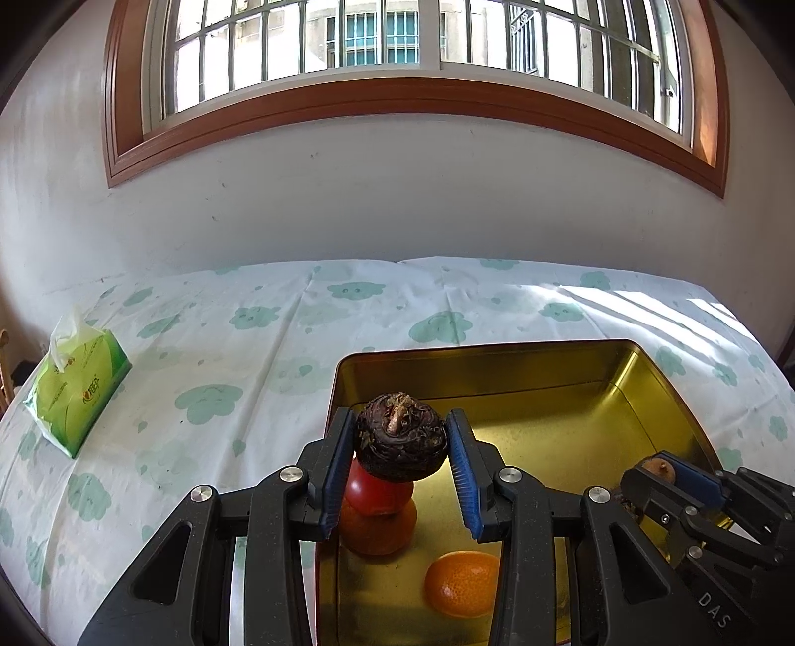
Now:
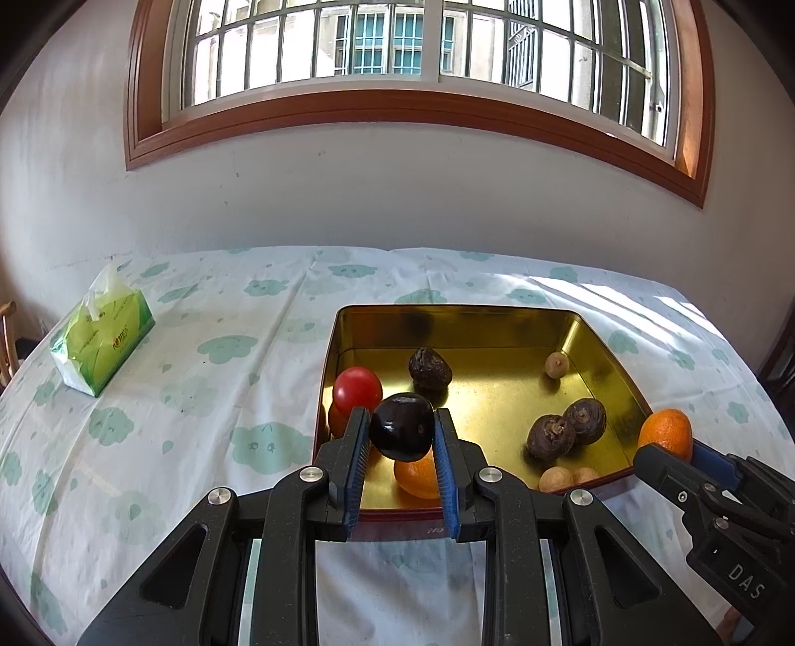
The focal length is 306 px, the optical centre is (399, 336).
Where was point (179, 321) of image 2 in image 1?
[158, 363]
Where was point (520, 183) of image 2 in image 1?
[539, 177]
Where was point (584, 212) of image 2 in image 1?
[607, 207]
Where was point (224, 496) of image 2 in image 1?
on the gripper
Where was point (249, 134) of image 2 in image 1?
[233, 139]
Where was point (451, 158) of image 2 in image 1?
[462, 152]
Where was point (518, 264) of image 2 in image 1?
[546, 271]
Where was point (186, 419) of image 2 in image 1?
[165, 499]
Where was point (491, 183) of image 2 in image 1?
[507, 178]
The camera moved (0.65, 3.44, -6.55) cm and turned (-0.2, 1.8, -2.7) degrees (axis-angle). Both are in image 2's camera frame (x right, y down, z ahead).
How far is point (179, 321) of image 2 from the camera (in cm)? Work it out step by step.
Same point in image 1: (158, 363)
Lens distortion: too large to triangulate
Depth by eye ≈ 30.9 cm
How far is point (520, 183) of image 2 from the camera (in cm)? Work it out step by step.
Same point in image 1: (539, 177)
Lens distortion: too large to triangulate
Depth by eye ≈ 52.2 cm
